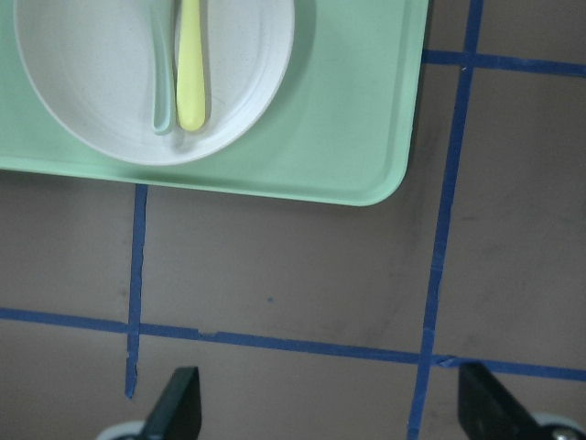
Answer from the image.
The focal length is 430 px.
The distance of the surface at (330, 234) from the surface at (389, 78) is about 0.127 meters.
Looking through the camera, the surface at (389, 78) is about 0.322 meters away.
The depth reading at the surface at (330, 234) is 0.338 meters.
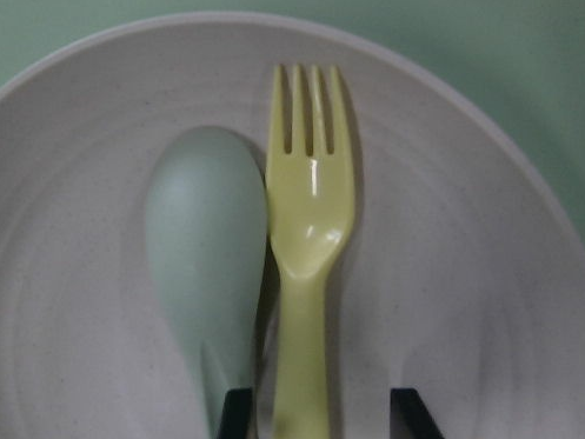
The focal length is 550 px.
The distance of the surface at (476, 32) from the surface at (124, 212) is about 0.115 meters.
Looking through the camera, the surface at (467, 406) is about 0.157 meters away.
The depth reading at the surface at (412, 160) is 0.148 meters.
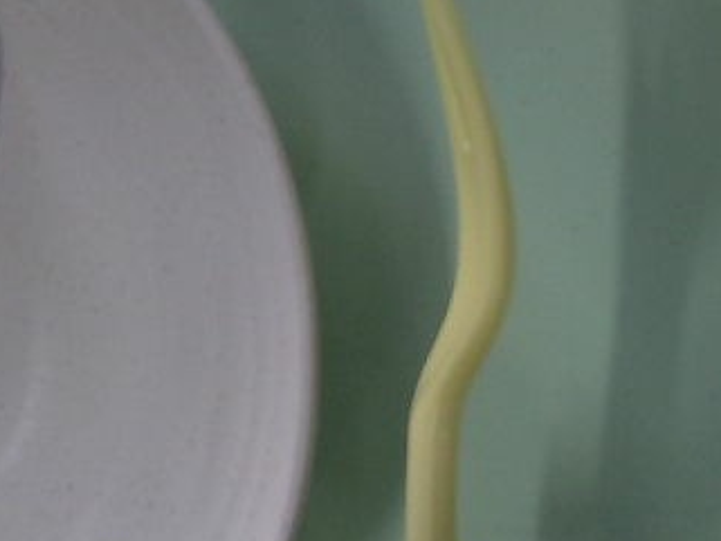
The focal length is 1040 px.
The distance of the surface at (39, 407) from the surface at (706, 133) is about 0.135 meters.
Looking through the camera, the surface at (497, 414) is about 0.188 meters away.
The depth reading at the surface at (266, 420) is 0.182 meters.
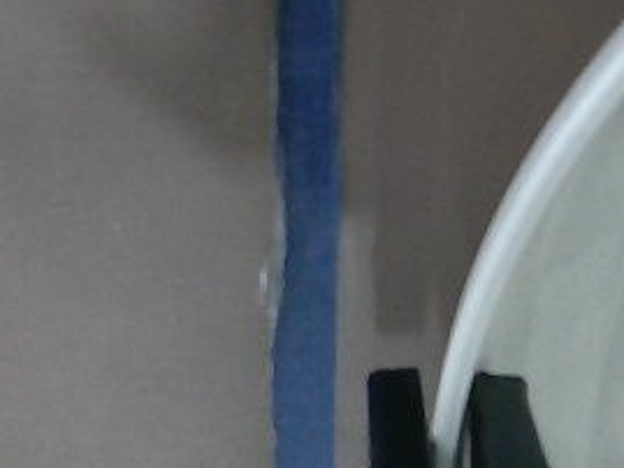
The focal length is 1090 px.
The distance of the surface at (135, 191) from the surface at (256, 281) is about 0.023 meters.
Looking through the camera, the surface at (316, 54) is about 0.141 meters away.
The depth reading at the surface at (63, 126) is 0.145 meters.
